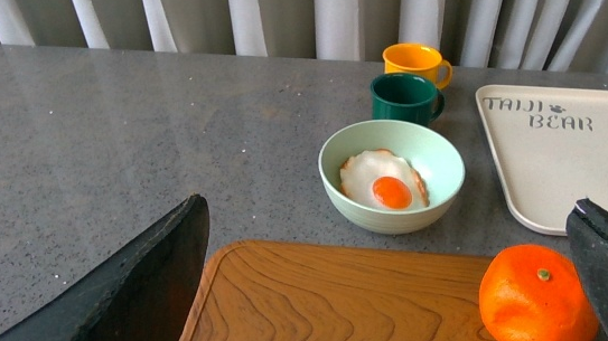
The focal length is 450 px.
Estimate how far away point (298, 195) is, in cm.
44.0
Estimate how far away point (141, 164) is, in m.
0.479
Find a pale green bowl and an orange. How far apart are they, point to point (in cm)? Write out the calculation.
Pale green bowl: pixel (430, 154), depth ~ 44.0 cm
Orange: pixel (535, 309), depth ~ 27.0 cm
Difference across the image ~ 8.6 cm
Depth difference = 44.0 - 27.0 = 17.0 cm
Total distance = sqrt(difference across the image**2 + depth difference**2) = sqrt(8.6**2 + 17.0**2) = 19.1 cm
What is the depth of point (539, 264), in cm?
29.3
